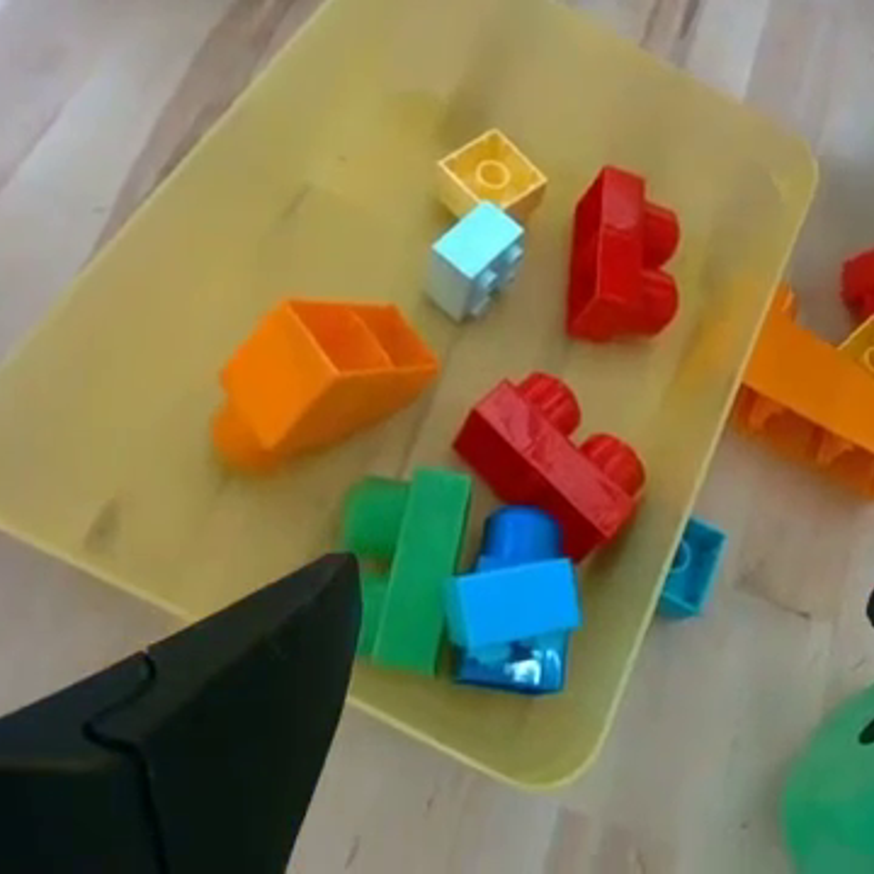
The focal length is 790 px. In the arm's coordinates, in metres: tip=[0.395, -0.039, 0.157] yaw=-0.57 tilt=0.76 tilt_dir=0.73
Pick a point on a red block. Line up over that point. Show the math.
Red block: pixel (552, 474)
Spot straight below the gripper: (471, 674)
Error right in the picture ≈ 0.026 m
Error up in the picture ≈ 0.064 m
Picture right, in the arm's axes = (cos(yaw), sin(yaw)) = (cos(-0.57), sin(-0.57)) = (0.842, -0.540)
Picture up, in the arm's axes = (-sin(yaw), cos(yaw)) = (0.540, 0.842)
Move = error right · picture right + error up · picture up = 0.026 · (0.842, -0.540) + 0.064 · (0.540, 0.842) = (0.056, 0.040) m
New position = tip + move = (0.395, -0.039) + (0.056, 0.040) = (0.451, 0.001) m
Distance to move = √(0.056² + 0.040²) = 0.069 m
Lined up to begin with (within 0.02 m)? 0.069 ≥ 0.02, so no
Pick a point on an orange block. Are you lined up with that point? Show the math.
Orange block: pixel (331, 367)
Spot straight below the gripper: (471, 674)
Error right in the picture ≈ -0.048 m
Error up in the picture ≈ 0.084 m
Picture right, in the arm's axes = (cos(yaw), sin(yaw)) = (cos(-0.57), sin(-0.57)) = (0.842, -0.540)
Picture up, in the arm's axes = (-sin(yaw), cos(yaw)) = (0.540, 0.842)
Move = error right · picture right + error up · picture up = -0.048 · (0.842, -0.540) + 0.084 · (0.540, 0.842) = (0.005, 0.097) m
New position = tip + move = (0.395, -0.039) + (0.005, 0.097) = (0.400, 0.058) m
Distance to move = √(0.005² + 0.097²) = 0.097 m
Lined up (within 0.02 m)? 0.097 ≥ 0.02, so no
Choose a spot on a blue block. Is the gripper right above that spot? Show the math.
Blue block: pixel (693, 571)
Spot straight below the gripper: (471, 674)
Error right in the picture ≈ 0.081 m
Error up in the picture ≈ 0.038 m
Picture right, in the arm's axes = (cos(yaw), sin(yaw)) = (cos(-0.57), sin(-0.57)) = (0.842, -0.540)
Picture up, in the arm's axes = (-sin(yaw), cos(yaw)) = (0.540, 0.842)
Move = error right · picture right + error up · picture up = 0.081 · (0.842, -0.540) + 0.038 · (0.540, 0.842) = (0.089, -0.012) m
New position = tip + move = (0.395, -0.039) + (0.089, -0.012) = (0.484, -0.051) m
Distance to move = √(0.089² + (-0.012)²) = 0.090 m
Lined up (within 0.02 m)? 0.090 ≥ 0.02, so no
